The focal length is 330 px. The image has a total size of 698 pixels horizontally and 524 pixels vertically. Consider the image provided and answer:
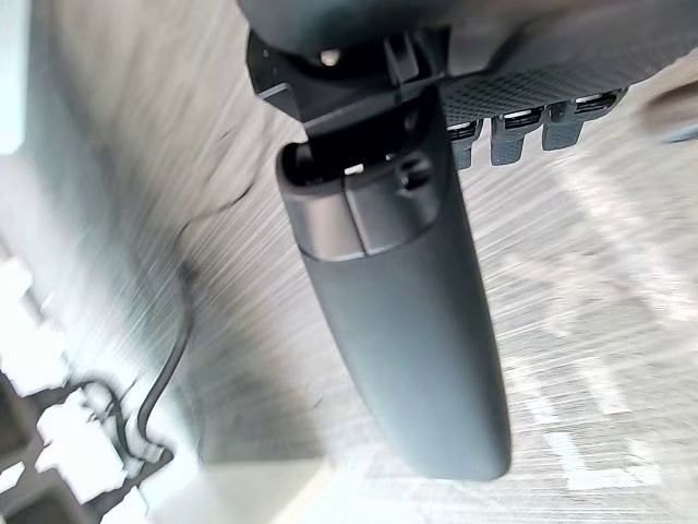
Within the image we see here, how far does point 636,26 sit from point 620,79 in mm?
15

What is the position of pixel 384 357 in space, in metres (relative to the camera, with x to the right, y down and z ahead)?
(0.005, 0.017, 0.062)

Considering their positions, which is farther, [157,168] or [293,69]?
[157,168]

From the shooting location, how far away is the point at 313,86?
0.049m

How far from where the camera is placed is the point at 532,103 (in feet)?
0.228

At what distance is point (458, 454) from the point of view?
0.221 feet

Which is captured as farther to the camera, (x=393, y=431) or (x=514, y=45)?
(x=393, y=431)

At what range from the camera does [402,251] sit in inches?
2.06

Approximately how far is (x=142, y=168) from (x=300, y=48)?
1122 millimetres

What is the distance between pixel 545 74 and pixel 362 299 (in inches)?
2.05

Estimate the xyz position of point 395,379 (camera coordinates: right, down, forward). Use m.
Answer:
(0.008, 0.022, 0.063)

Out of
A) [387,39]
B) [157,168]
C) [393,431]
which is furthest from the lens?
[157,168]

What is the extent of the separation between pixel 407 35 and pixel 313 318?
0.811 m

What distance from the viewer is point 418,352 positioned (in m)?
0.059

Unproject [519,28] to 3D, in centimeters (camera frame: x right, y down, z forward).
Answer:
(2.3, -3.4, 4.7)

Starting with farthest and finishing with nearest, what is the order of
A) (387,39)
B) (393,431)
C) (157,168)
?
(157,168), (393,431), (387,39)

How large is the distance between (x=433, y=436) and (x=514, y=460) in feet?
2.529

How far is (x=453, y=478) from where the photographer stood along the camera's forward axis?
0.072 m

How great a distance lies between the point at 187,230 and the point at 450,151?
3.336ft

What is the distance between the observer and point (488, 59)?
0.053 meters

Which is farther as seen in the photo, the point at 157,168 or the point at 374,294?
the point at 157,168

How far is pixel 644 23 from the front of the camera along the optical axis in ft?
0.161

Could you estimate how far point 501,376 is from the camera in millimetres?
67
